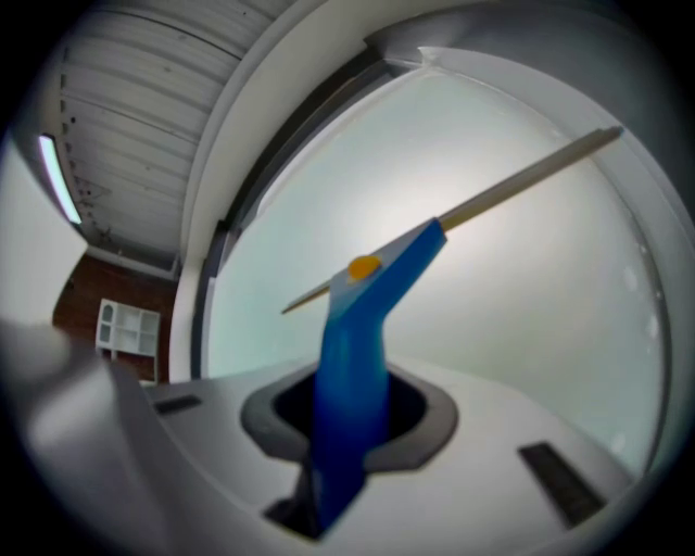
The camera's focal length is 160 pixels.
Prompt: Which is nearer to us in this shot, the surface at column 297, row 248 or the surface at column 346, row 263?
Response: The surface at column 346, row 263 is nearer the lens.

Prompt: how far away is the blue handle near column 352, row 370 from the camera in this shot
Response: 66 mm.

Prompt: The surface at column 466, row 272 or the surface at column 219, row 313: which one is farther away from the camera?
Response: Probably the surface at column 219, row 313.

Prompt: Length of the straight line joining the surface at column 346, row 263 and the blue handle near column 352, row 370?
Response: Approximately 136 mm.

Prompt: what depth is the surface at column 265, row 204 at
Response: 474 mm, roughly.

